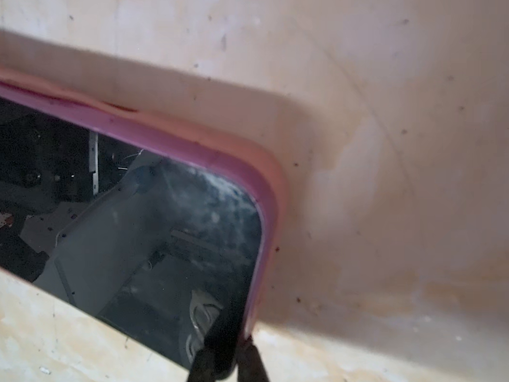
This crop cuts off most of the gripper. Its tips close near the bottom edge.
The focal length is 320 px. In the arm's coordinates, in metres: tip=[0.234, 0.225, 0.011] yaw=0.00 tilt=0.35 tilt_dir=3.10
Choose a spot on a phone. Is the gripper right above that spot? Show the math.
Phone: pixel (125, 206)
Where the gripper would land: (240, 326)
Error right in the picture ≈ -0.029 m
Error up in the picture ≈ 0.045 m
Picture right, in the arm's axes = (cos(yaw), sin(yaw)) = (cos(0.00), sin(0.00)) = (1.000, 0.000)
Picture up, in the arm's axes = (-sin(yaw), cos(yaw)) = (0.000, 1.000)
Move = error right * picture right + error up * picture up = -0.029 * (1.000, 0.000) + 0.045 * (0.000, 1.000) = (-0.029, 0.045) m
New position = tip + move = (0.234, 0.225) + (-0.029, 0.045) = (0.205, 0.270) m
Distance to move = sqrt((-0.029)^2 + 0.045^2) = 0.054 m
Lined up (within 0.02 m)? 0.054 >= 0.02, so no
